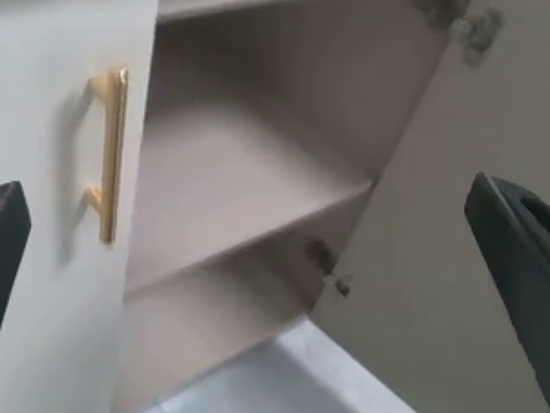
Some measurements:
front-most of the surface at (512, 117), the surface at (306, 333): surface at (512, 117)
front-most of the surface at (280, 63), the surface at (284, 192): surface at (284, 192)
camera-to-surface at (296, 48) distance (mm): 809
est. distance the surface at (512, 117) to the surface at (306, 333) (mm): 566
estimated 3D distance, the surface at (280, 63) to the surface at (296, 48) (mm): 40
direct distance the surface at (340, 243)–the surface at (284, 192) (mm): 162
